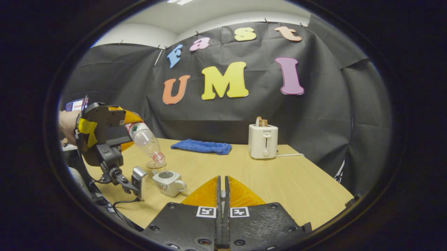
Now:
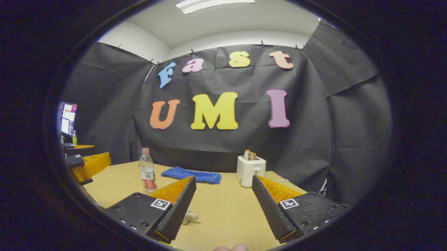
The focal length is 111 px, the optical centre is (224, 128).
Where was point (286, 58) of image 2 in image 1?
[292, 32]
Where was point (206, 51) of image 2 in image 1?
[210, 31]
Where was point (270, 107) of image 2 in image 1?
[281, 74]
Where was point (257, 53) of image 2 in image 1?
[262, 28]
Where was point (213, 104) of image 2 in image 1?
[222, 74]
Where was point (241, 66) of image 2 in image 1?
[248, 39]
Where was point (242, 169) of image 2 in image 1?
[252, 137]
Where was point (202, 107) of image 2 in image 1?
[211, 78]
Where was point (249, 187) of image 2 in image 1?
[259, 159]
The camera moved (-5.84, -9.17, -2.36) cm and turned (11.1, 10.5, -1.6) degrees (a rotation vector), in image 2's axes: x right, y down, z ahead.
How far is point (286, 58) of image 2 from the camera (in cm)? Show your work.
Same point in image 1: (292, 32)
Lens distortion: too large to triangulate
Estimated depth ≈ 72.0 cm
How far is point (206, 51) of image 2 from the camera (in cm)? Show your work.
Same point in image 1: (210, 31)
Lens distortion: too large to triangulate
Estimated depth ≈ 93.5 cm
